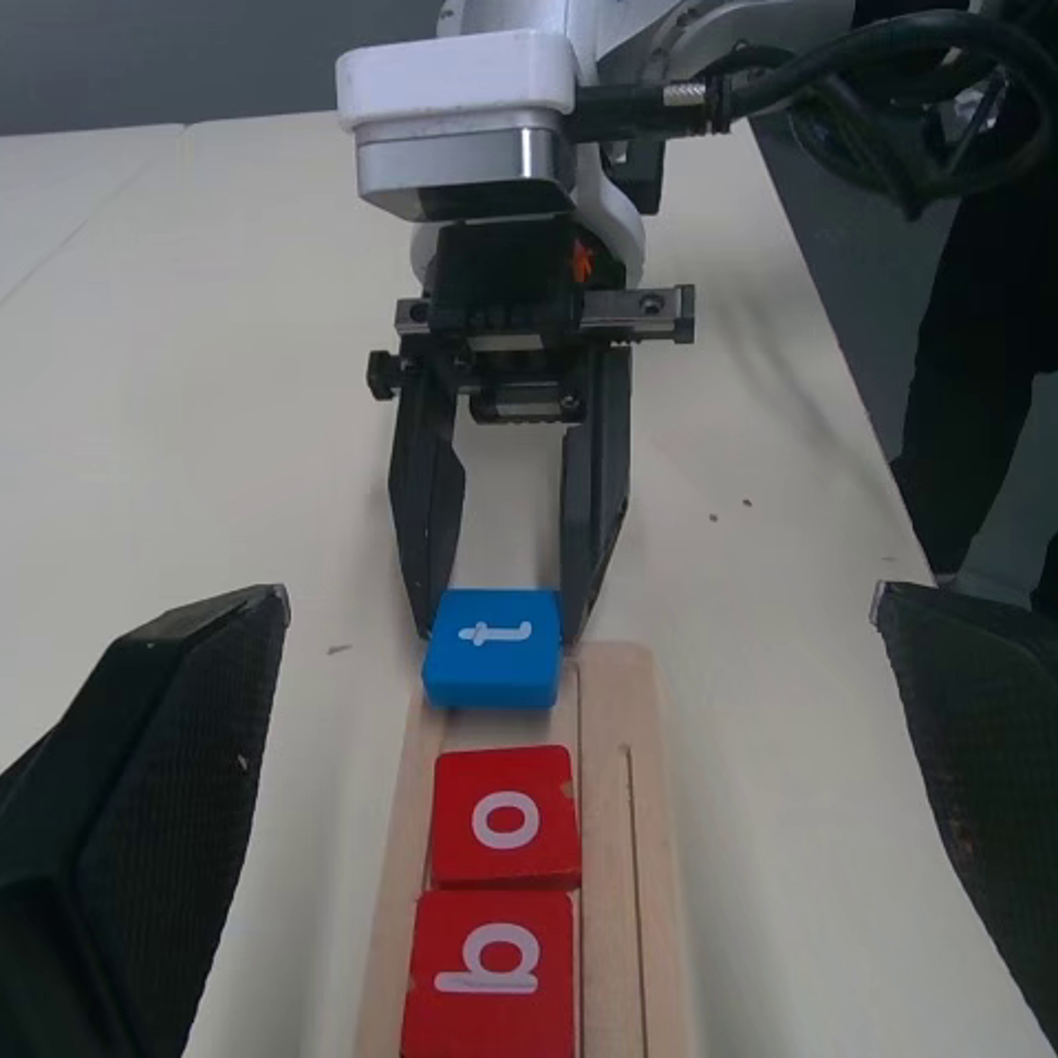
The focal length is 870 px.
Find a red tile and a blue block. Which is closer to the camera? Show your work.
Red tile: pixel (494, 959), depth ≈ 16.1 cm
Blue block: pixel (494, 644), depth ≈ 21.0 cm
Comparison: 16.1 < 21.0
Closer to the camera: red tile
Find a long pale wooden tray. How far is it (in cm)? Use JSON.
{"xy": [631, 1012], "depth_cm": 16.2}
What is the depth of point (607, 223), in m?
0.21
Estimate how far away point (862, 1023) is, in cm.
16.2
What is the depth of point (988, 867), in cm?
8.2
